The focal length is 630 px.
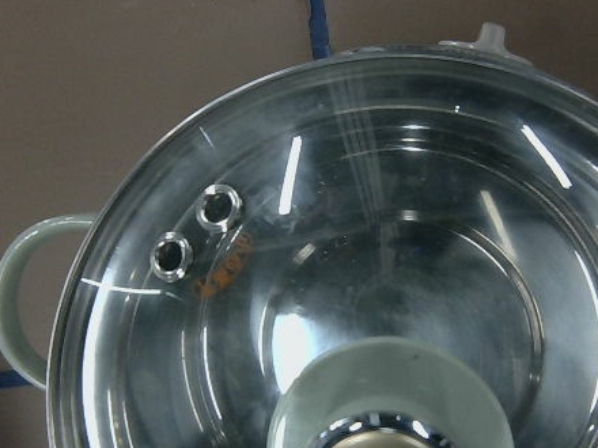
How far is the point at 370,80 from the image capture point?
205 mm

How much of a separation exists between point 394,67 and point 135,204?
9.8 centimetres

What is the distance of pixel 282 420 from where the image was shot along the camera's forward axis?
17.7cm

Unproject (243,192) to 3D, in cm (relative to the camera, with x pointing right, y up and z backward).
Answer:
(-2.0, 1.1, -23.0)

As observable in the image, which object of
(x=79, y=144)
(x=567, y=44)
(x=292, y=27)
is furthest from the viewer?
(x=79, y=144)

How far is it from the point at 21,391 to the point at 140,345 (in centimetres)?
18.8

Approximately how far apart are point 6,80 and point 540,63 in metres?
0.294

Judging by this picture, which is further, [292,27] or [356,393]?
[292,27]

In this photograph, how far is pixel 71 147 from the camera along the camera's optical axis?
368 mm

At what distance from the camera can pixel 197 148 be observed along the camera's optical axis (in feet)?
0.707

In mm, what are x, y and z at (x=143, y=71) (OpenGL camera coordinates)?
(-85, 84, -357)

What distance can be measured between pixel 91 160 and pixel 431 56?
0.757 feet

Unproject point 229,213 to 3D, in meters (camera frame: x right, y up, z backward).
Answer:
(-0.025, 0.004, -0.233)

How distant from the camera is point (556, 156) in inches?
8.02

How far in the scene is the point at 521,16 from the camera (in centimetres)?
31.6

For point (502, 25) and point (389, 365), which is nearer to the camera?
point (389, 365)

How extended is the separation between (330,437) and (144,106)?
255mm

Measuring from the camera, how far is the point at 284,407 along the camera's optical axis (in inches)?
6.99

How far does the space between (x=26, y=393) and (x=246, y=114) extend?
26.0cm

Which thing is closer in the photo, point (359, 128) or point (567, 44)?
point (359, 128)

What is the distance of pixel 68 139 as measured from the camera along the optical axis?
36.8 cm

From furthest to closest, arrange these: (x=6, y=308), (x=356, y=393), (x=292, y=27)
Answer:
(x=292, y=27) > (x=6, y=308) > (x=356, y=393)

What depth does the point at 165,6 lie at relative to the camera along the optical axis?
353mm
